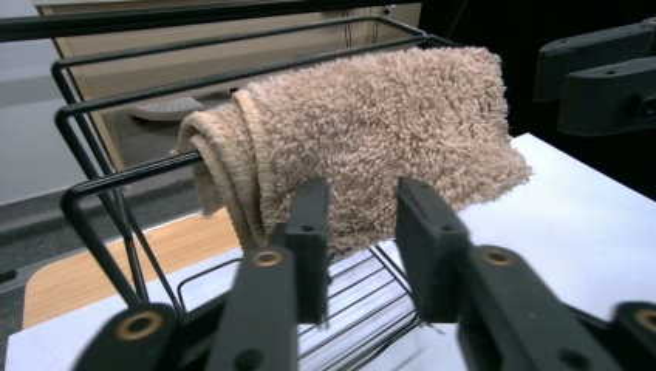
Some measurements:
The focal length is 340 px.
What is the distance between the camera and pixel (161, 122)?
(A) 115in
(B) 40in
(C) 68in
C
Give me the range from the camera to pixel (353, 155).
(A) 5in
(B) 19in
(C) 10in
A
Distance from camera to pixel (401, 153): does it exceed 7.8in?
(A) No
(B) Yes
A
Find which of pixel (6, 102) and pixel (42, 214) lies farther from the camera.
(A) pixel (6, 102)
(B) pixel (42, 214)
B
Let me know whether pixel (132, 129) is farther from the camera than 160in.
(A) No
(B) Yes
A
Less than 7in from the camera: is that where pixel (531, 258) is?
(A) Yes
(B) No
B
What's the distance between pixel (42, 214) and pixel (6, 102)?
(A) 16in
(B) 31in
A
